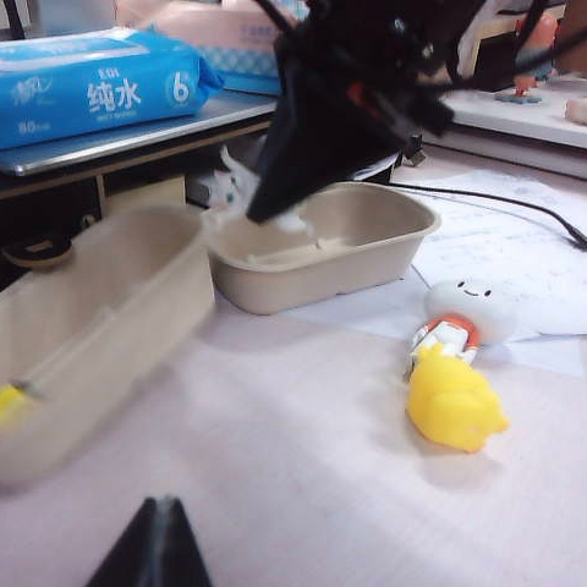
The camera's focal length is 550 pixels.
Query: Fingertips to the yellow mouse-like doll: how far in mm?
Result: 214 millimeters
